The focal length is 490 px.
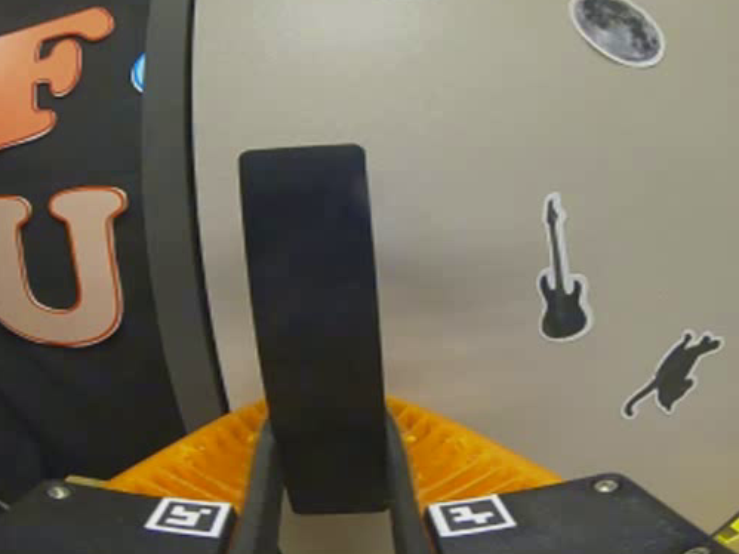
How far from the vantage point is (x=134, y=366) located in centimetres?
57.3

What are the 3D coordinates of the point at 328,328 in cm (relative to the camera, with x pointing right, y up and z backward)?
(-1.0, -1.5, -11.8)

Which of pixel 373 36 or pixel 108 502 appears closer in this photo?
pixel 108 502

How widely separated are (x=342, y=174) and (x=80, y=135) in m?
0.60

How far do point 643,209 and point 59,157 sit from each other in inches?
26.35

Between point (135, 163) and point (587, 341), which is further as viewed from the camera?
point (135, 163)

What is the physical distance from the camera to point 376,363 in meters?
0.12

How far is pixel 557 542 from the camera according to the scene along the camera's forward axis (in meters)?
0.06

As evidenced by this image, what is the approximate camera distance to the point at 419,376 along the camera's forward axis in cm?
16.2

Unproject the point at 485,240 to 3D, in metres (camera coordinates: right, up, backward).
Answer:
(0.040, 0.013, -0.159)

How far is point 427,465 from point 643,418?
117 mm

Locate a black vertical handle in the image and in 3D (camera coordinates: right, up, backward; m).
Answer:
[311, 310], at (-0.014, -0.010, -0.117)

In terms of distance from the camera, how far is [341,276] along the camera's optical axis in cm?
11.6

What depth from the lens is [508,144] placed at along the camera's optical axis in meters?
0.16

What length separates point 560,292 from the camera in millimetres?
161

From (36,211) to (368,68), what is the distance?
60.3cm

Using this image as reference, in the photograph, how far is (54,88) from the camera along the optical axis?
0.52 m

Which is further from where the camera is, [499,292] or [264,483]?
[499,292]
